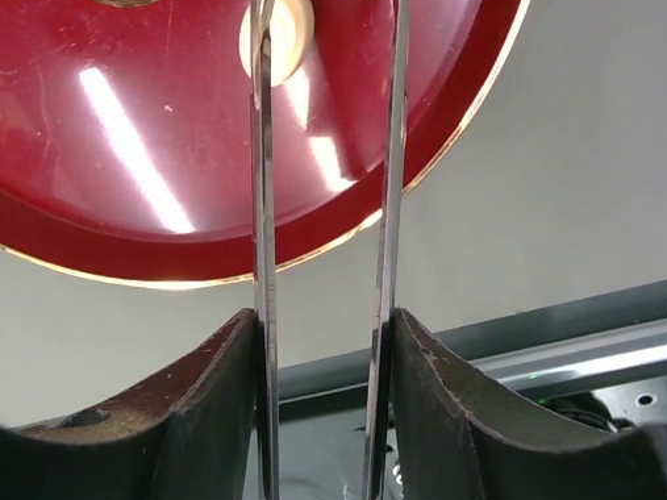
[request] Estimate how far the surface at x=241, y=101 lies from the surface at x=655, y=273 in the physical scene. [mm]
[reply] 205
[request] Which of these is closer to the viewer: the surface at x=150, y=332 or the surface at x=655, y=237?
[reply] surface at x=655, y=237
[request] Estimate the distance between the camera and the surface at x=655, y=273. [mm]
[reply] 240
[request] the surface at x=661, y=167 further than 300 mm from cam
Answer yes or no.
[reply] No
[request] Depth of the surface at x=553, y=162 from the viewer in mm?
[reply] 221
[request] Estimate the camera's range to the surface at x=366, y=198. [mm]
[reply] 220
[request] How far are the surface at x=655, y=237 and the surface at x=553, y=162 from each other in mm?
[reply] 62
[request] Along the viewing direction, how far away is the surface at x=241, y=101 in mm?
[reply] 216
